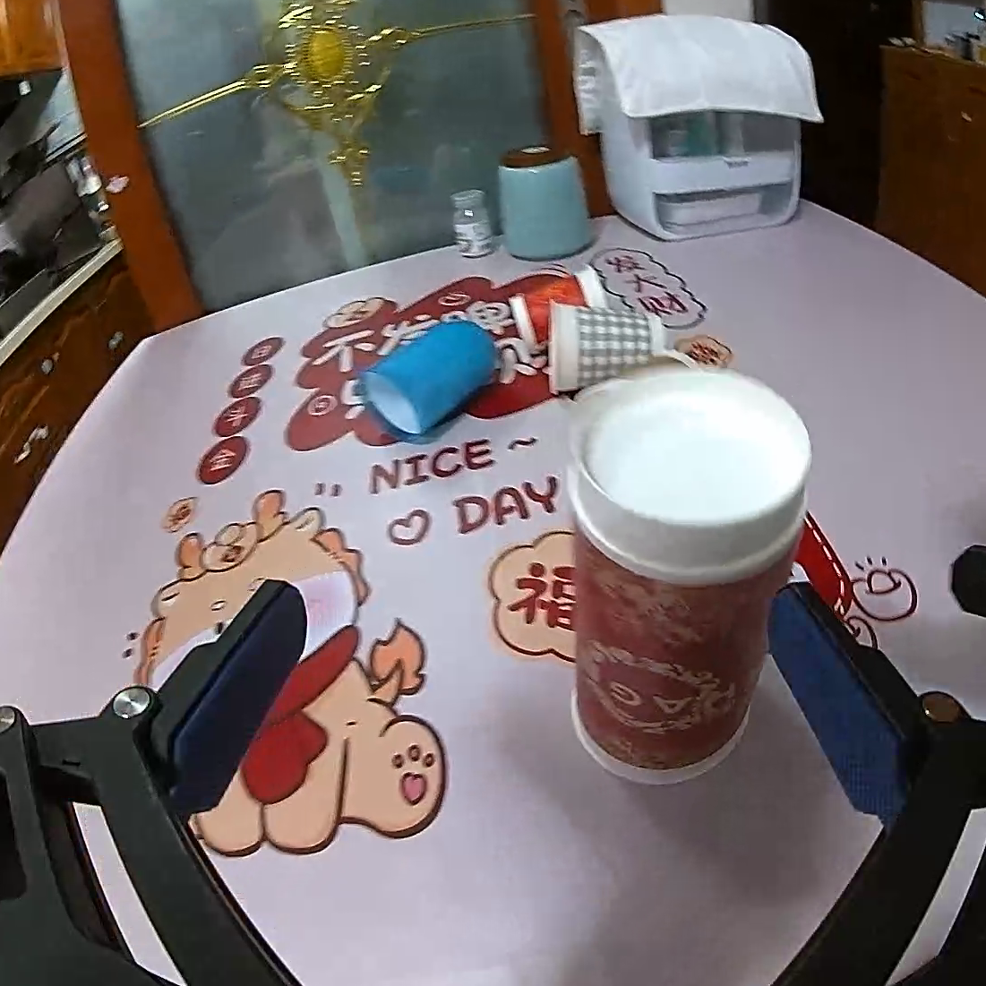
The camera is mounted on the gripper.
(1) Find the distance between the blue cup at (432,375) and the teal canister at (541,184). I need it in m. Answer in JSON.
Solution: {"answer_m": 0.339}
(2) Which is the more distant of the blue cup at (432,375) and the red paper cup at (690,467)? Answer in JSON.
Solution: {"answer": "blue cup"}
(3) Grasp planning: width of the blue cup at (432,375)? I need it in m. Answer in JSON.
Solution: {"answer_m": 0.066}
